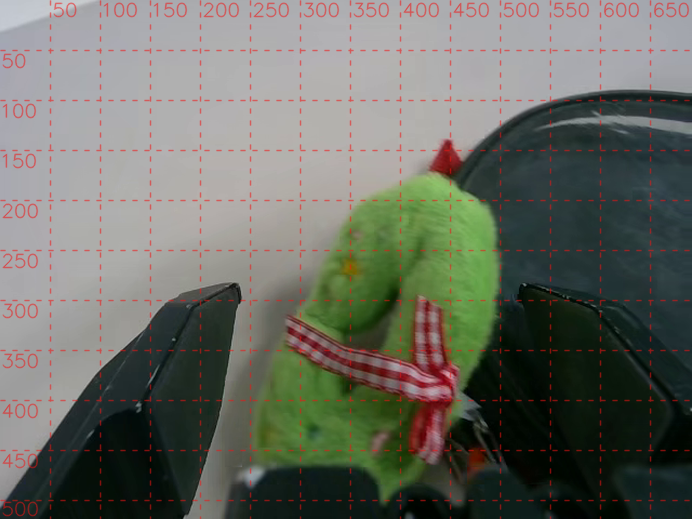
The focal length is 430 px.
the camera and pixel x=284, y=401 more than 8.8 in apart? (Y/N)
N

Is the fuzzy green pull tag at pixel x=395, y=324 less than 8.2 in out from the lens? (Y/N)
Y

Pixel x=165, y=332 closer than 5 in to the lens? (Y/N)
Y

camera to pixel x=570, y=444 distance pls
3.1 in

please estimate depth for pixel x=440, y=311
3.3 in

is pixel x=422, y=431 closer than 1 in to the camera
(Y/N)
N

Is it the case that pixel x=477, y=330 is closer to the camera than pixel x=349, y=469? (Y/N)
N

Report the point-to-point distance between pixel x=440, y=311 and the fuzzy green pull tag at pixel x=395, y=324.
0.4 in

